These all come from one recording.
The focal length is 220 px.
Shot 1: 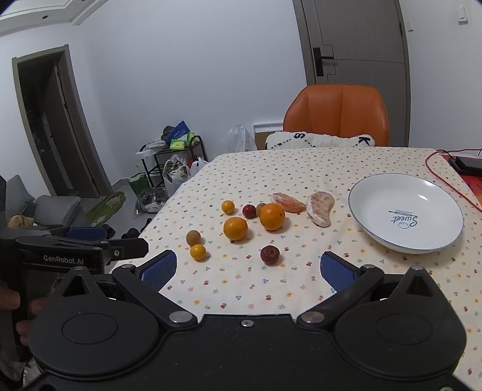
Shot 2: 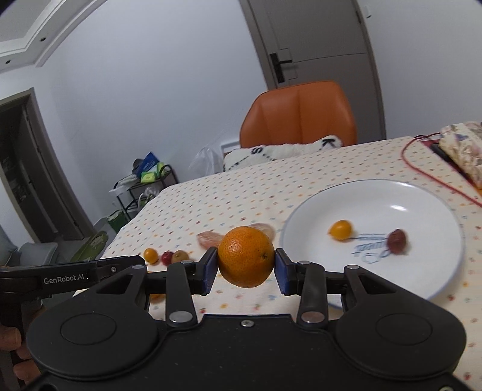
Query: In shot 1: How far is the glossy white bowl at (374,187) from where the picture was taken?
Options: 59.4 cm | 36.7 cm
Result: 36.7 cm
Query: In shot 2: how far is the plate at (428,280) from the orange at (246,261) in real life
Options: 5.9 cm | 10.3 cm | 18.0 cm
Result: 18.0 cm
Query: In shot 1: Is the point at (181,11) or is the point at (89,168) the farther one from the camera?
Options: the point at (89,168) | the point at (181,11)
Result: the point at (89,168)
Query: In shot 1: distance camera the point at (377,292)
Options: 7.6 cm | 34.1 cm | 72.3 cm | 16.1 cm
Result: 7.6 cm
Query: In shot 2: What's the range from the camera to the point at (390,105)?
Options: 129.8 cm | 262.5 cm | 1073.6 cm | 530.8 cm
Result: 129.8 cm
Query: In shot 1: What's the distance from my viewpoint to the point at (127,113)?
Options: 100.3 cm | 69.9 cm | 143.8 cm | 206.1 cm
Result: 206.1 cm
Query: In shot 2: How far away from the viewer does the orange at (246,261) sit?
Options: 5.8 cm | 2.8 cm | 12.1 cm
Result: 12.1 cm
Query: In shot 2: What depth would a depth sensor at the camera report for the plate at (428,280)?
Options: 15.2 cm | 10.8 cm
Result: 15.2 cm
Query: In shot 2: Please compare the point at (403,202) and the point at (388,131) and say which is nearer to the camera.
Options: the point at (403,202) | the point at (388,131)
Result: the point at (403,202)
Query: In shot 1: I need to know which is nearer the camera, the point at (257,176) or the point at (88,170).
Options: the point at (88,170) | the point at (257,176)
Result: the point at (257,176)
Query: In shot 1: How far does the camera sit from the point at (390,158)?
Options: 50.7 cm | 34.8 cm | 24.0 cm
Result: 50.7 cm
